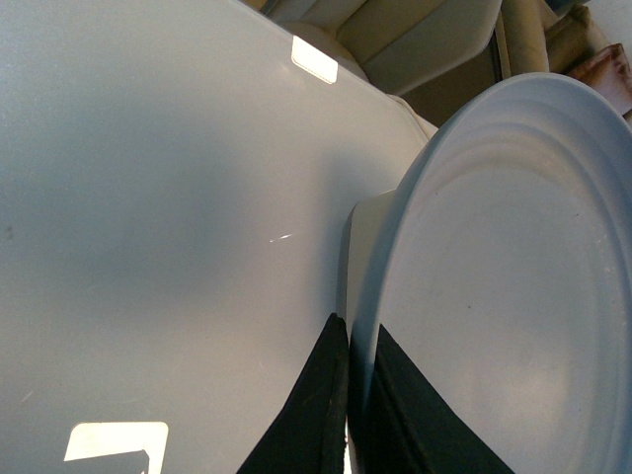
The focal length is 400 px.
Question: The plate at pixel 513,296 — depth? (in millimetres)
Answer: 147

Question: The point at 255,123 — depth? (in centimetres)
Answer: 47.6

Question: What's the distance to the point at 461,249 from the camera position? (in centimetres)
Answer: 13.3

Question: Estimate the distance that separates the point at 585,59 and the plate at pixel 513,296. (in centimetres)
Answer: 174.1

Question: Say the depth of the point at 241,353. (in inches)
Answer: 15.8

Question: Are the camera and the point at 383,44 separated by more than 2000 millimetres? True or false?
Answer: False

